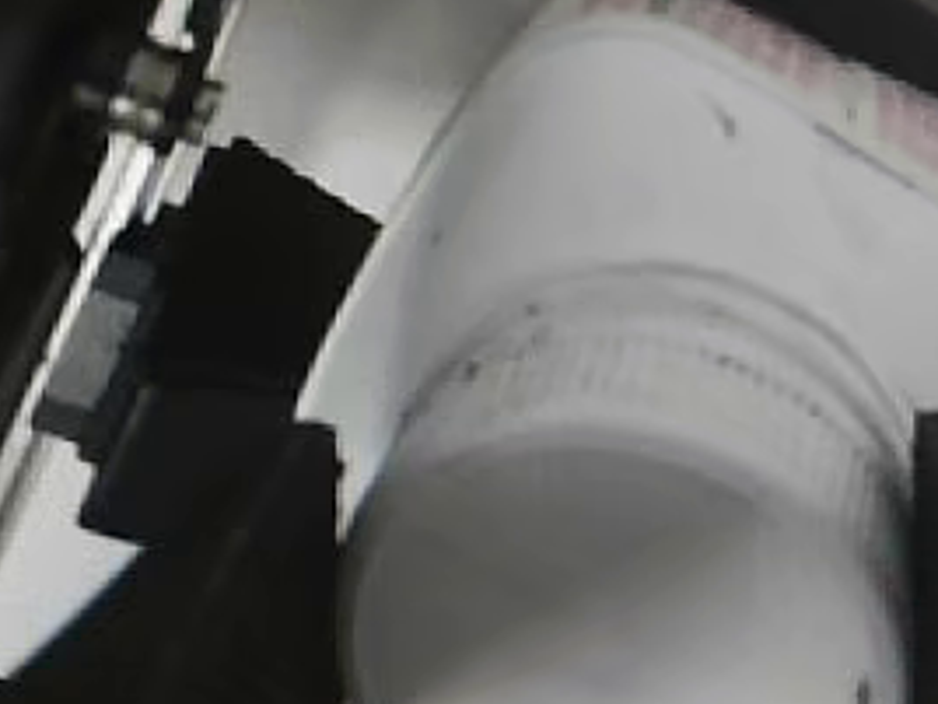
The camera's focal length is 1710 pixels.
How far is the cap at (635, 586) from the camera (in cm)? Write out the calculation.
Physical size ≈ 3.5 cm
Edges: (348, 586), (901, 586)
Size in the image = 901 − 348 = 553 px
Distance = focal length × physical size ÷ size in the image = 1710 × 3.5 ÷ 553 = 10.8 cm
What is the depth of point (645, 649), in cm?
10.7
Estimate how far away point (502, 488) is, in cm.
10.5
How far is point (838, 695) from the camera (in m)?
0.106
